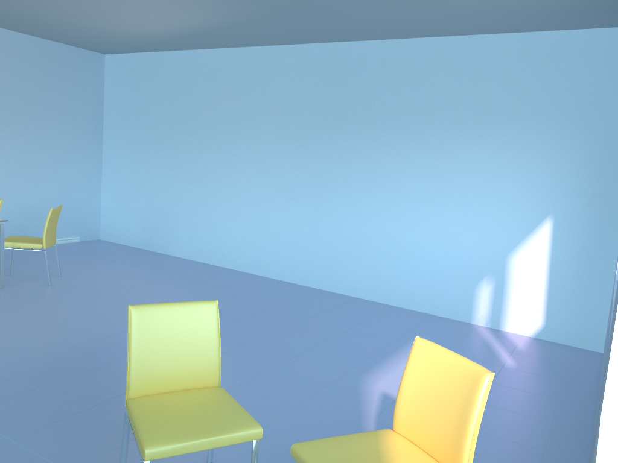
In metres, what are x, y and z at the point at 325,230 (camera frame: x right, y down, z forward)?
(0.17, -0.01, 5.40)

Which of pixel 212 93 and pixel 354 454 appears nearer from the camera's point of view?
pixel 354 454

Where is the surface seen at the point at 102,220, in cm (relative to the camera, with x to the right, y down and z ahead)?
(-285, -15, 739)

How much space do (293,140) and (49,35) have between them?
3164 mm

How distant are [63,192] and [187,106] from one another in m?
2.04

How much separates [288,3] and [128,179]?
3756mm

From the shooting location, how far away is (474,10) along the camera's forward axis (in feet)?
13.2

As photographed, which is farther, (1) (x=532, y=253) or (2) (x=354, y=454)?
(1) (x=532, y=253)

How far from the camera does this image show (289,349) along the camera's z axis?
364cm

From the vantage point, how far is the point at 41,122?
6.49 m

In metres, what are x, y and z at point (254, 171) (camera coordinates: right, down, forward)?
(-0.60, -0.66, 5.86)

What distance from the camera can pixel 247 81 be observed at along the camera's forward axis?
234 inches

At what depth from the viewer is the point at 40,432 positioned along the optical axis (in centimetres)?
236

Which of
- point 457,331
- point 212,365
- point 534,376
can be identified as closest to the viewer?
point 212,365

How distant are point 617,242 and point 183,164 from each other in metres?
4.62

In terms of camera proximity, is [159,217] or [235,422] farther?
[159,217]

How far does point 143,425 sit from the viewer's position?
1.74m

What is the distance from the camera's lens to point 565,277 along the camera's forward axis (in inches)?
167

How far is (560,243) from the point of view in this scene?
4.28 metres

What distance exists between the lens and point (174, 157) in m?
6.53

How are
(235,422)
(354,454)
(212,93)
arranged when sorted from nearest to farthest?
(354,454) → (235,422) → (212,93)

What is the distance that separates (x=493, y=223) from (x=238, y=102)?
121 inches

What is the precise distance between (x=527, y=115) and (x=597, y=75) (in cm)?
58
